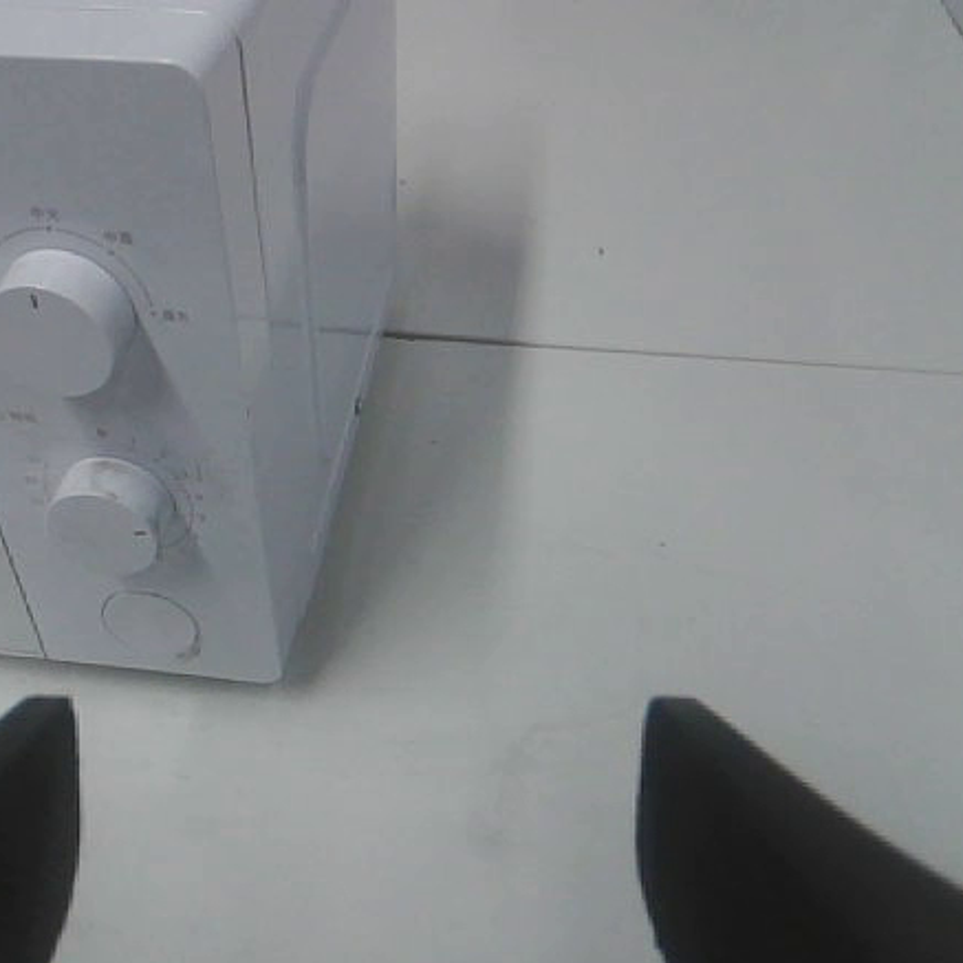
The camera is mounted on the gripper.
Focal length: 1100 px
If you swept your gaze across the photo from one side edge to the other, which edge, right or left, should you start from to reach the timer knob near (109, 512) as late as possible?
right
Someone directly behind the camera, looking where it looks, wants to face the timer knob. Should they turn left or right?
left
